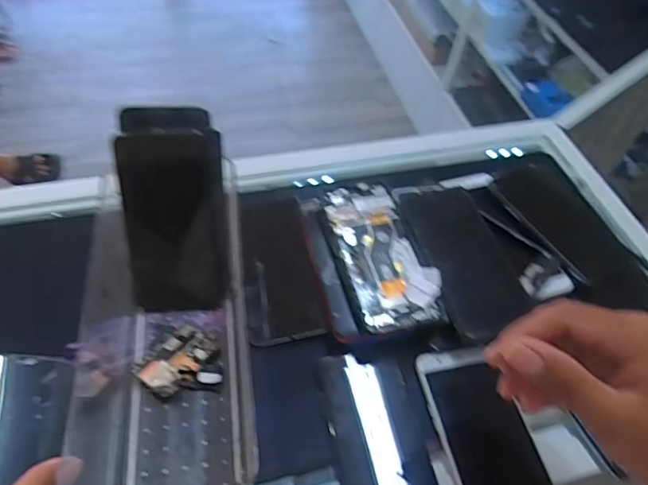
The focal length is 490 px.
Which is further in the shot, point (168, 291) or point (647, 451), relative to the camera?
point (168, 291)

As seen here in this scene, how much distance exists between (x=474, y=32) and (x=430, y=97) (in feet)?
1.397

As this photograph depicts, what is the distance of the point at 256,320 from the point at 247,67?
2053mm

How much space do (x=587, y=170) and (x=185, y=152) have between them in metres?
0.471

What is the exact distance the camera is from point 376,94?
2156 mm

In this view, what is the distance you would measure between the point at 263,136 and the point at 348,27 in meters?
0.921

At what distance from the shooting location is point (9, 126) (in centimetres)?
183.7

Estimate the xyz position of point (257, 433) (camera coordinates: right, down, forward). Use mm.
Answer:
(-52, 151, 386)

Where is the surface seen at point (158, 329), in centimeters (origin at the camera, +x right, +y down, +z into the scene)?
(-14.7, 7.7, 43.3)

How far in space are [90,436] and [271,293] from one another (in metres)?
0.182

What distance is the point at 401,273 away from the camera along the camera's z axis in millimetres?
437

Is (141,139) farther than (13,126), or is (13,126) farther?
(13,126)

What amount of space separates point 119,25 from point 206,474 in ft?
8.383

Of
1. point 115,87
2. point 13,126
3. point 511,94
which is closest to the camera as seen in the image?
point 511,94

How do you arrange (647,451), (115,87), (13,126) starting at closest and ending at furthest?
(647,451), (13,126), (115,87)

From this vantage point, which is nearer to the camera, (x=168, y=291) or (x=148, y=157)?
(x=148, y=157)

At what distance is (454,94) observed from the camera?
1873 mm

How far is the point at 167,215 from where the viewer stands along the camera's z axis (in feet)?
1.371

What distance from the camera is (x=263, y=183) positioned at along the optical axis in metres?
0.591

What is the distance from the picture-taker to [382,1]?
2.195 metres

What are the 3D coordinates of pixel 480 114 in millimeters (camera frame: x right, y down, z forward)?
(498, -409, 1560)

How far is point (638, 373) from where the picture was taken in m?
0.256

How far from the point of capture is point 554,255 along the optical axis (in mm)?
484
